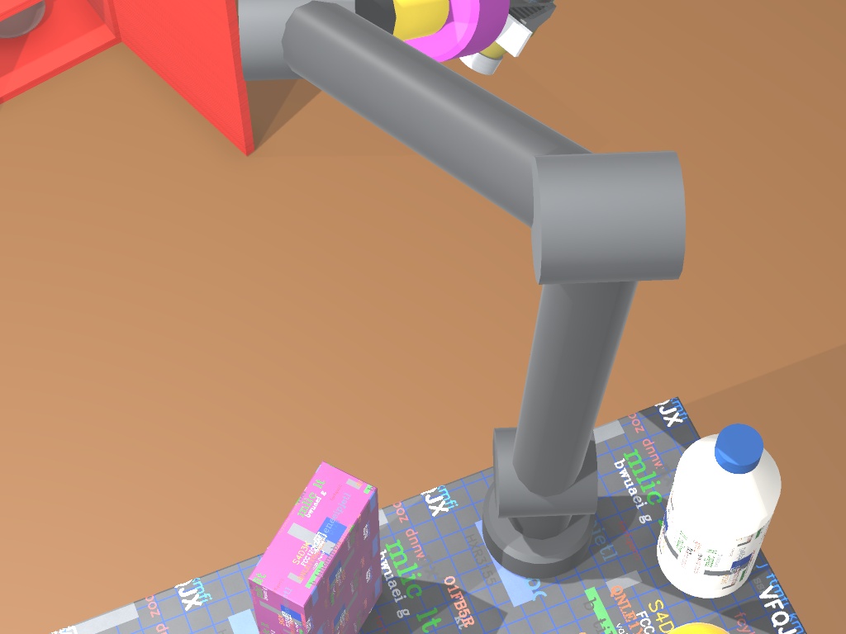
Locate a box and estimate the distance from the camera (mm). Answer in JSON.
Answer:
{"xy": [321, 560], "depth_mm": 1192}

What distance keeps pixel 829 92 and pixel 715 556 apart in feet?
4.75

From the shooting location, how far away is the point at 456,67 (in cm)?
264.6

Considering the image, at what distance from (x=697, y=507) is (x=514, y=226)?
1.28 meters

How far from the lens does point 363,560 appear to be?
1272 millimetres

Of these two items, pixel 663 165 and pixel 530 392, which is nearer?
pixel 663 165

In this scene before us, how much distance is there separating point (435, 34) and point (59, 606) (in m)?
1.22

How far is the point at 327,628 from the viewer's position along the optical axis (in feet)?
4.13

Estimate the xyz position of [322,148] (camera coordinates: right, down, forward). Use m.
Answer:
(-0.135, -0.227, 2.578)

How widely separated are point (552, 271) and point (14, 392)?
161.2 cm

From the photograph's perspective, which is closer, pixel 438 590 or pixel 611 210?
pixel 611 210

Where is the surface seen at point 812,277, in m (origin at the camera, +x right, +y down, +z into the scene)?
(0.502, -0.051, 2.476)

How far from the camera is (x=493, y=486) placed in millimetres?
1373

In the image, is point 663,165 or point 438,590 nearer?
point 663,165

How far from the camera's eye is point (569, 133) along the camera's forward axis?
2.59m

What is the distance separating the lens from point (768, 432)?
2.36 meters

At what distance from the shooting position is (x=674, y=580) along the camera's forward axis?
4.477ft

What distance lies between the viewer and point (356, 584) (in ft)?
4.21
